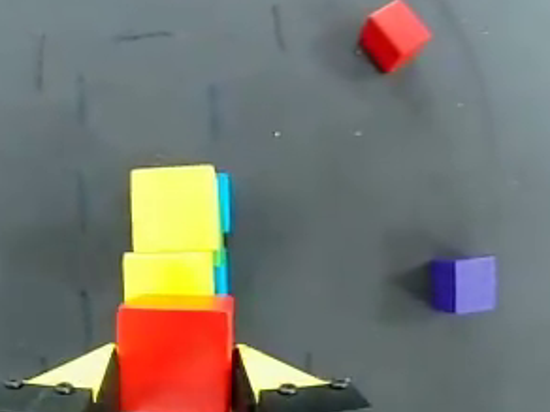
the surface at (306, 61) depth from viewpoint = 9.5 in
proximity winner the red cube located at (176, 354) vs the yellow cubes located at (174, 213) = the red cube
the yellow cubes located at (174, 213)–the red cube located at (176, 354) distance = 2.1 in
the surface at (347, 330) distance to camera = 8.9 in
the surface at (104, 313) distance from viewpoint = 8.4 in
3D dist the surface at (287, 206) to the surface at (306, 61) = 3.6 in
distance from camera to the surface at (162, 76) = 9.1 in
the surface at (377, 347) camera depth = 8.9 in
